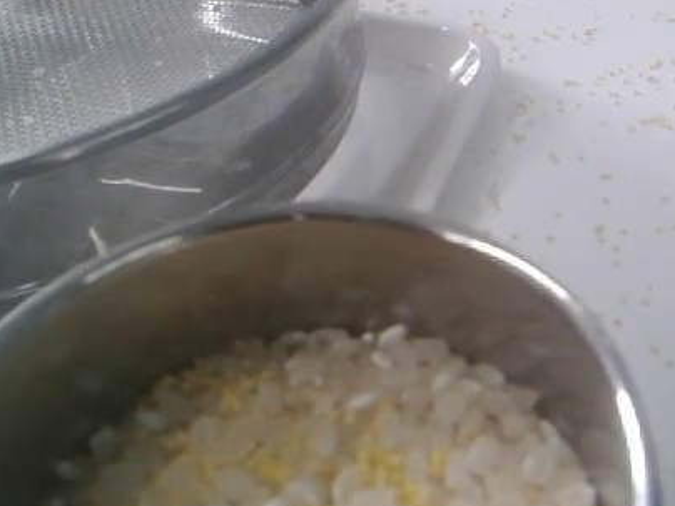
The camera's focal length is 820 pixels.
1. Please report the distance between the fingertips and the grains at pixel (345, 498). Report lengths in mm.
32 millimeters
